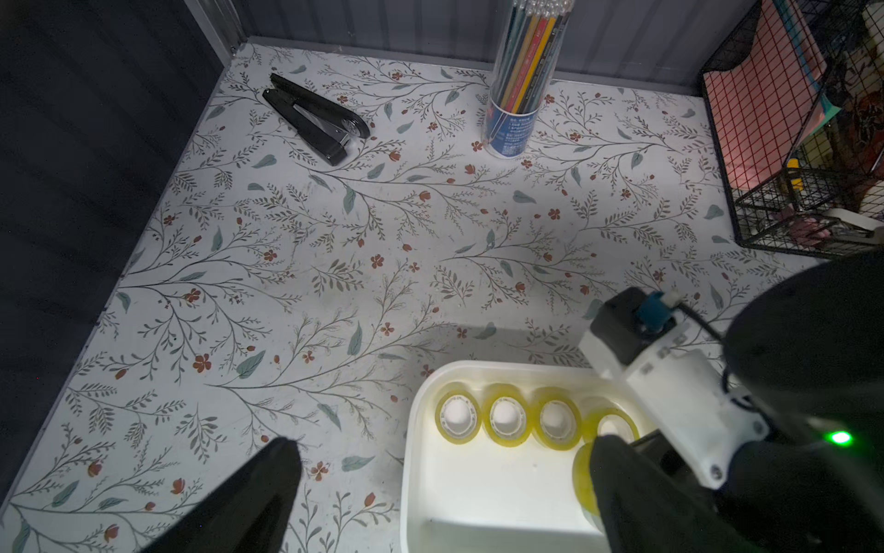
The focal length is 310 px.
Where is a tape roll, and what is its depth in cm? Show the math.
Pixel: (504, 406)
Edges: (482, 415), (530, 415)
Apparent size = 530 − 482 = 48 px
True size ≈ 4.8 cm
Distance = focal length × true size / apparent size = 310 × 4.8 / 48 = 31.0 cm
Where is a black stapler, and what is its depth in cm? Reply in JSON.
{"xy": [323, 121], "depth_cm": 41.9}
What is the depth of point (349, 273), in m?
0.369
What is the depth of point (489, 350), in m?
0.344
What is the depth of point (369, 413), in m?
0.317
